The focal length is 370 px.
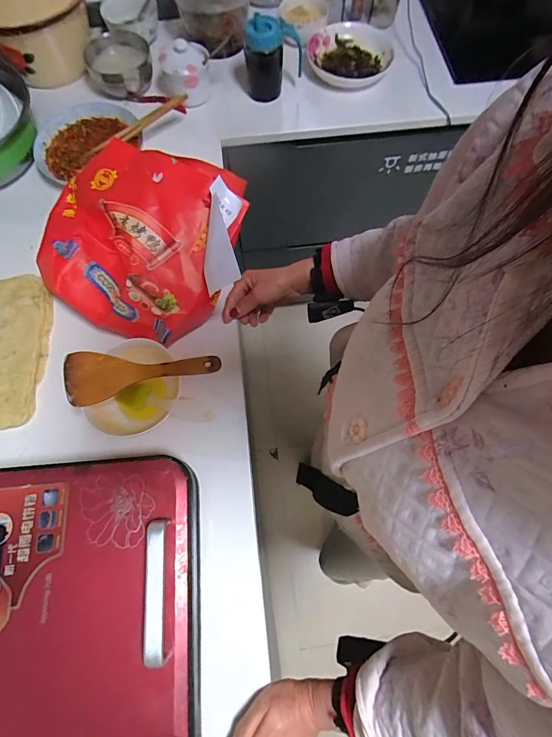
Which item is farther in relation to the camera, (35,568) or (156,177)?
(156,177)

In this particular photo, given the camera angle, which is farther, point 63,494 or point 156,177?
point 156,177

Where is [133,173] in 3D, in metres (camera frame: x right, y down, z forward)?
(-0.199, -0.271, 0.521)

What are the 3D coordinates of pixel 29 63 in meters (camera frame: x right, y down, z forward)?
(-0.494, -0.611, 0.747)

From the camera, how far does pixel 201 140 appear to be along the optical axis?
30.11 inches

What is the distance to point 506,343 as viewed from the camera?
177 millimetres

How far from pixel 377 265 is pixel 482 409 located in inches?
13.24

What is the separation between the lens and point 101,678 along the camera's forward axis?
1.245ft

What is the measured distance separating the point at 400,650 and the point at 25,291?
71.4 centimetres

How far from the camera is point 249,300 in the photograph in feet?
1.892

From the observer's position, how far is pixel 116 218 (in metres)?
0.514

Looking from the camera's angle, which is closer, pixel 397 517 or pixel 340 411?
pixel 397 517

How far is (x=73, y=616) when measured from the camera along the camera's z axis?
39.6 centimetres

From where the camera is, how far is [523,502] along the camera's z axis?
181 mm

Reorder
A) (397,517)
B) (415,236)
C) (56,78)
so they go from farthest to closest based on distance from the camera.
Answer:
(56,78) > (415,236) > (397,517)

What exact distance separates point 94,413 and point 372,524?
40.7 cm

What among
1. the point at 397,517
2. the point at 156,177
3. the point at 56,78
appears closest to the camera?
the point at 397,517

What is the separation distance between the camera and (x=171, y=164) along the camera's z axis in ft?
1.694

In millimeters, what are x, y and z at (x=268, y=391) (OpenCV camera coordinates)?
(-27, 88, 1410)

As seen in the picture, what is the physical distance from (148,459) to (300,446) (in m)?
1.012

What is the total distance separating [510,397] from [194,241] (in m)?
0.437

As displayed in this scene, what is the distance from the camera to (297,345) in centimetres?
141.7

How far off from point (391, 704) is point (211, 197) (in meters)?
0.600
